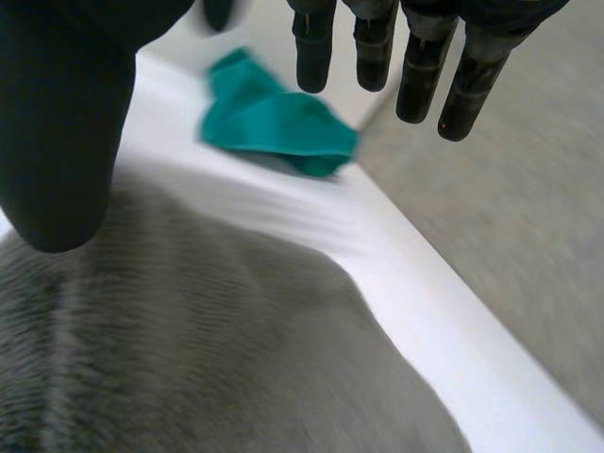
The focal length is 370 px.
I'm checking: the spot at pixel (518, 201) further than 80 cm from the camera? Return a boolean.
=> False
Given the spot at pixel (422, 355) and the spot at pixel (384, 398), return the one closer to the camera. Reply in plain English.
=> the spot at pixel (384, 398)
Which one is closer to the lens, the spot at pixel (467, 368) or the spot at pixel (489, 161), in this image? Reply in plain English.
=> The spot at pixel (467, 368), I think.
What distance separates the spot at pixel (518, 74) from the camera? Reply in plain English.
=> The spot at pixel (518, 74) sits about 63.9 cm away.
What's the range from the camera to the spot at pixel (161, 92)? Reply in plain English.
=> It's about 45.9 cm away.
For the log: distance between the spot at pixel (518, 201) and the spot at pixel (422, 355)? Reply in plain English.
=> It comes to 38.8 cm.
